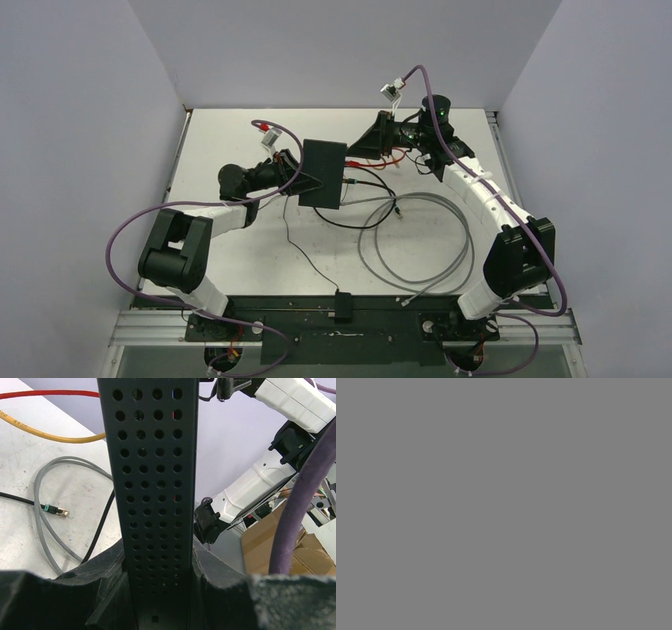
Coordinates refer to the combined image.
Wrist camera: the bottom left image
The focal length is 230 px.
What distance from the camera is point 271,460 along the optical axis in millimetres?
476

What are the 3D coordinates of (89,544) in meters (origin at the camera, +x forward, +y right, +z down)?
(0.429, -0.148, 0.077)

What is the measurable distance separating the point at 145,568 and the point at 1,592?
0.052 metres

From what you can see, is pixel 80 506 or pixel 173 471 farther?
pixel 80 506

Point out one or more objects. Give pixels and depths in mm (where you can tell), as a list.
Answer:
- red cable (29, 393)
- grey cable (38, 503)
- switch (156, 499): 80 mm
- yellow cable (28, 430)

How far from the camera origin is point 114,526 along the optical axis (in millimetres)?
506

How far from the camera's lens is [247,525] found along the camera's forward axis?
1.345m

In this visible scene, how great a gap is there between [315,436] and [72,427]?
1.963 ft

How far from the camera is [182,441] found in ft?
0.234

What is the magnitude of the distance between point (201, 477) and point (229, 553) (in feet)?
0.993

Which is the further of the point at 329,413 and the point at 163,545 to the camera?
the point at 329,413

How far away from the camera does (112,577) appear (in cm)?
7.0

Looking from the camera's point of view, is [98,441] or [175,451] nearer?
[175,451]

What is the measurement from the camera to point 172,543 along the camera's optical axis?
3.46 inches

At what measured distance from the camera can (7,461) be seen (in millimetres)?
423

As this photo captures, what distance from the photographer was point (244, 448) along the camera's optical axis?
79.5 centimetres

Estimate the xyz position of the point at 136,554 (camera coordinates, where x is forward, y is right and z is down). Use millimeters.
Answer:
(92, -13, 20)

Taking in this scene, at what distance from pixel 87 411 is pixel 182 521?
0.742m
